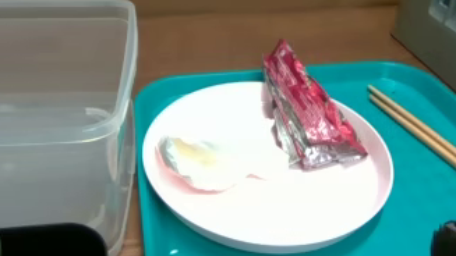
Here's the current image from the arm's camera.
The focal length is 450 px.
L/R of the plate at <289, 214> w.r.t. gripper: right
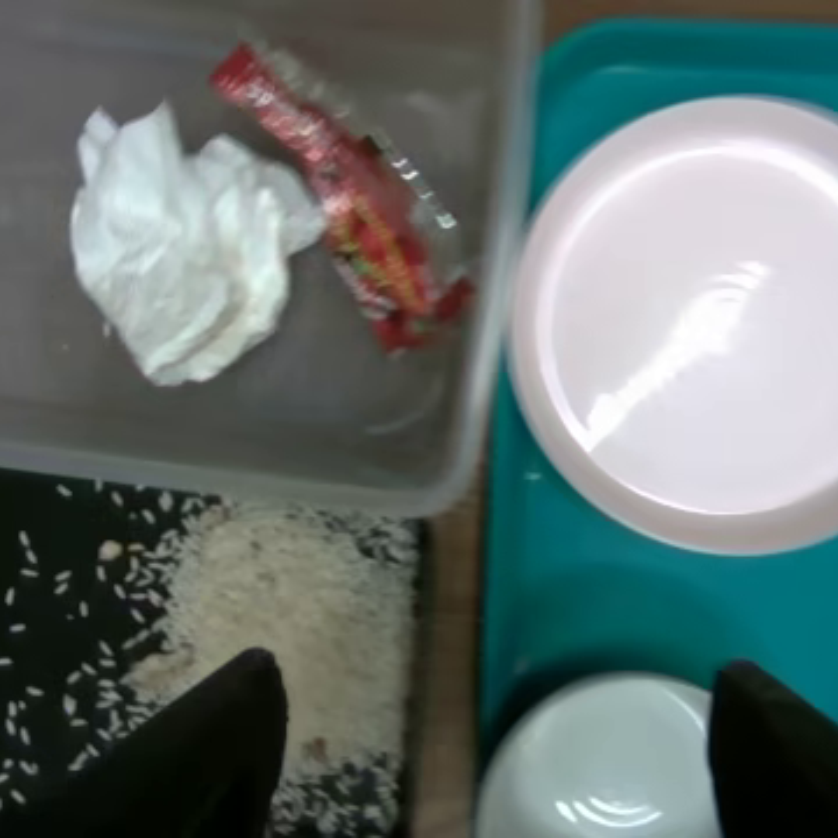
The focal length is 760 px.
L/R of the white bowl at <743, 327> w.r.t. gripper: right
